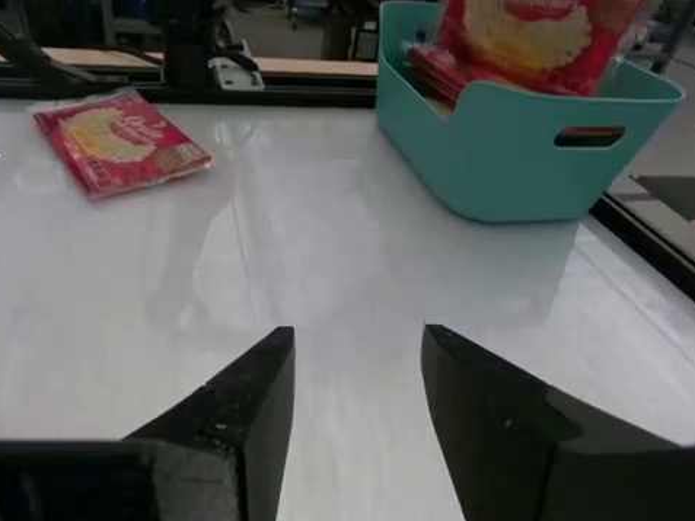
Question: What is the depth value of pixel column 92, row 25 in cm? Format: JSON
Answer: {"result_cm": 220}

Question: How far away does pixel column 644, row 54 sit from the point where this was shot in cm? Format: JSON
Answer: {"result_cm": 347}

Question: Report the point-to-point distance between pixel column 644, row 54 and pixel column 586, row 137. I need it in cm. Format: JSON
Answer: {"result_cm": 388}

Question: depth of pixel column 672, row 210
I need it in cm. Format: JSON
Answer: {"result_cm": 237}

Question: From where this photo was taken, how far away is pixel column 459, row 354 in cm? Format: JSON
Answer: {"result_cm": 9}

Question: How far away from the viewer does pixel column 558, row 307 sit in cm? Format: JSON
Answer: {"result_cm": 34}

Question: Taking 84 centimetres as the threshold, is pixel column 586, row 137 beyond it from the camera? Format: JSON
Answer: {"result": false}

Question: camera to pixel column 509, row 136 distance pls
I need it in cm. Format: JSON
Answer: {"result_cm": 35}

